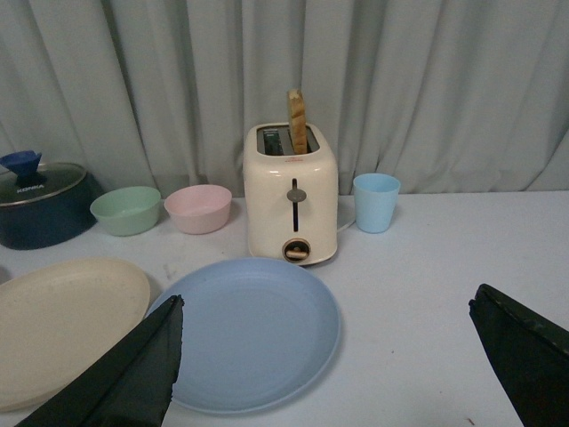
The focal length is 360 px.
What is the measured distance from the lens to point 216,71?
23.40 inches

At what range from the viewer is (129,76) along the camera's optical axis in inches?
24.36

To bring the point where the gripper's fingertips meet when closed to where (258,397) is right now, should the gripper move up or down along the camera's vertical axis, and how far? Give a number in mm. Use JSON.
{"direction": "down", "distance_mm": 159}

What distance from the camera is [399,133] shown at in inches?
25.60

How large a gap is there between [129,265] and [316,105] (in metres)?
0.401

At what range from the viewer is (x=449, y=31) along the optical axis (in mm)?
568

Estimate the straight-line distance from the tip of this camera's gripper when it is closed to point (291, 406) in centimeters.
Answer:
29.8

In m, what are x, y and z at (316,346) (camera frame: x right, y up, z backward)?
(0.036, -0.148, -0.406)

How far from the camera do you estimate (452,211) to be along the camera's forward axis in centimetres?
68.5

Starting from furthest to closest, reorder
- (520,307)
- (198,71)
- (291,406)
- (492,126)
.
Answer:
(492,126)
(198,71)
(291,406)
(520,307)

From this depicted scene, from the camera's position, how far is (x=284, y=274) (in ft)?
1.656

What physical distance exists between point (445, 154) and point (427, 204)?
0.104 metres

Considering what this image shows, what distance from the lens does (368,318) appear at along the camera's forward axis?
0.449m

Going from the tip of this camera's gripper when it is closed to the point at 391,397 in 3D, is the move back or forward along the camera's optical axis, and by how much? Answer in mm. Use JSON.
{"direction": "forward", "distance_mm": 255}

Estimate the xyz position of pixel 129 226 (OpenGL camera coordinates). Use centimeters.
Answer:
(-27.8, -1.5, -63.0)

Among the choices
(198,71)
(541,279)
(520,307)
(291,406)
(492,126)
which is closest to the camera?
(520,307)

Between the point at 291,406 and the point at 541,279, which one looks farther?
the point at 541,279

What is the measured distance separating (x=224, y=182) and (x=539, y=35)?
0.603m

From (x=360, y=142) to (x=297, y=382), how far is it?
45.9cm

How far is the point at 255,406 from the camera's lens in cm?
33.7

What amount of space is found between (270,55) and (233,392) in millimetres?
502

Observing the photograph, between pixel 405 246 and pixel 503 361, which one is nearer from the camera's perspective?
pixel 503 361

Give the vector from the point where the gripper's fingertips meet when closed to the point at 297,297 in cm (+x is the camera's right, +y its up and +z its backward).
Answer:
(0.9, -8.5, -37.8)

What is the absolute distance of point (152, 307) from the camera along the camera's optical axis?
469 millimetres

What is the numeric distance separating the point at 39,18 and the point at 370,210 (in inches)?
23.93

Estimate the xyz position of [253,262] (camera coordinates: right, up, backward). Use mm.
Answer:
(-45, -66, -519)

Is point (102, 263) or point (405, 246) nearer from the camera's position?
point (102, 263)
